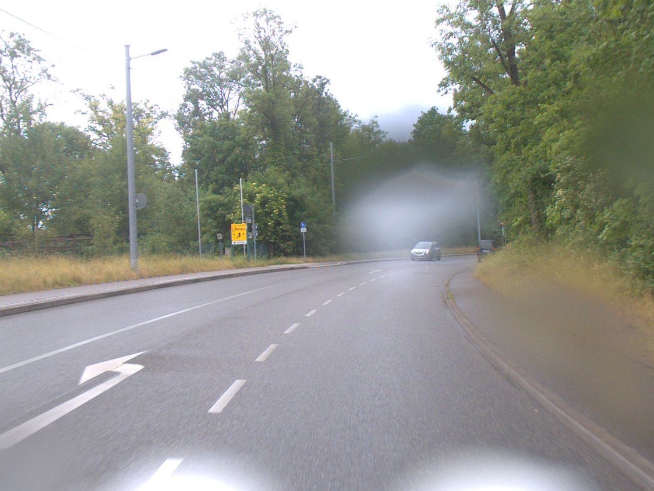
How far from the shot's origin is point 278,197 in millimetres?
54079

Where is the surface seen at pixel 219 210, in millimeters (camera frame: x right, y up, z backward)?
(-8302, 2589, -54758)

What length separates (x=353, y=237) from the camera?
66457 millimetres

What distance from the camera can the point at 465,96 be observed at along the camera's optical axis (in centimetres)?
3551

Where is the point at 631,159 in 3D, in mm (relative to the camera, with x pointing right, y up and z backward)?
(5079, 1364, -11768)

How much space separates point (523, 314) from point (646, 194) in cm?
317

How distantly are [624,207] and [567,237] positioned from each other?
158 inches

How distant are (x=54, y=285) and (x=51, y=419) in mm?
17805

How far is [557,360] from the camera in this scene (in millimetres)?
8574

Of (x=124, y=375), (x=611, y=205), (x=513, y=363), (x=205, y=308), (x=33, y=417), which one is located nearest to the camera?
(x=33, y=417)

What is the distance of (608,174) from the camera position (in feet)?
46.6

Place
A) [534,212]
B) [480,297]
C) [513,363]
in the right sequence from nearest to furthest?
[513,363] < [480,297] < [534,212]

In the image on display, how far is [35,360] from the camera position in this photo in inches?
356

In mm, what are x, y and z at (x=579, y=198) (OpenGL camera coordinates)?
(5195, 915, -14499)

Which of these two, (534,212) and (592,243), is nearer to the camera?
(592,243)

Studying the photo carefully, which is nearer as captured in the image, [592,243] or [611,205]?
[611,205]

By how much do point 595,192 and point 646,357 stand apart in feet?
19.6

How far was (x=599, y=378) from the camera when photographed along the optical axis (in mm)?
7300

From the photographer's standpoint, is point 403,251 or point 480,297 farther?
point 403,251

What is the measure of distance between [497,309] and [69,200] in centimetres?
2488

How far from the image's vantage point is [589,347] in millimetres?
9216

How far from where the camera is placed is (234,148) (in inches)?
2660

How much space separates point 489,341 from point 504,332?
1120 millimetres
